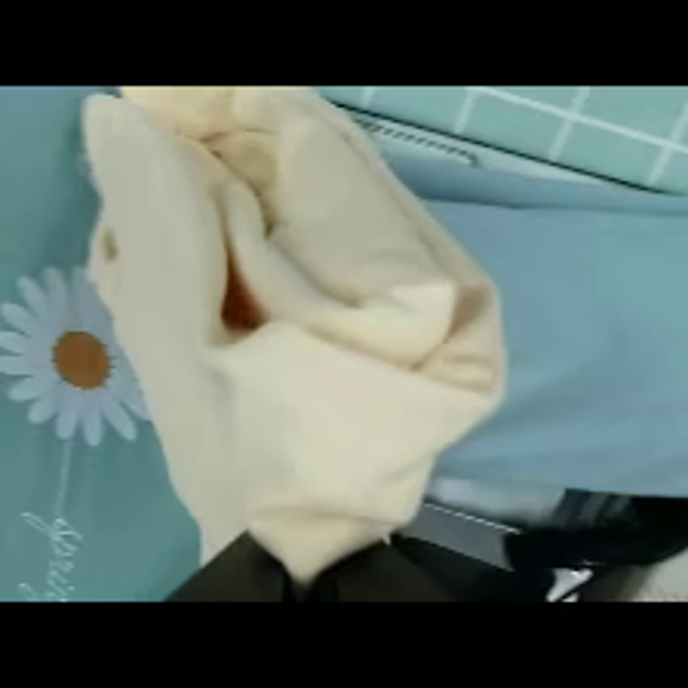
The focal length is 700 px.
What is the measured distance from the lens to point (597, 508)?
43.8 cm

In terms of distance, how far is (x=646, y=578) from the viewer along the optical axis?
0.43 m

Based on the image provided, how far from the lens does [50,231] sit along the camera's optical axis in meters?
0.43

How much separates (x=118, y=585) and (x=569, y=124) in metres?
0.42

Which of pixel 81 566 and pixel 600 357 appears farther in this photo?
pixel 81 566

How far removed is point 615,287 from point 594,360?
42mm

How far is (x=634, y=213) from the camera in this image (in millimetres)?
376

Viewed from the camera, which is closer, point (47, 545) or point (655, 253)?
point (655, 253)

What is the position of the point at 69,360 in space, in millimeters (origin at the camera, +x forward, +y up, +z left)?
(459, 14, 149)

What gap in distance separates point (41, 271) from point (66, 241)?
0.03m

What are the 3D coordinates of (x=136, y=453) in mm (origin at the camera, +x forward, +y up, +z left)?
(474, -47, 109)

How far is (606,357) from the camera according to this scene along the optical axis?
398mm

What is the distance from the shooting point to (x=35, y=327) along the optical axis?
0.46 metres

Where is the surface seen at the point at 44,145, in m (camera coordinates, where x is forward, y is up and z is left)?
(0.416, 0.140, 0.150)

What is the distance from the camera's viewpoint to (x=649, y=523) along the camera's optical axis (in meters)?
0.43

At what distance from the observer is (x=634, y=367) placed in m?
0.40

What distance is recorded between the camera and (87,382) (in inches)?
18.16

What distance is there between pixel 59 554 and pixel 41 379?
136mm

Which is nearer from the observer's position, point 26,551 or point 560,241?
point 560,241

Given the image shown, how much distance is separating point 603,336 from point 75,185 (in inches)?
12.55

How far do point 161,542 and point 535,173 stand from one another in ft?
1.11
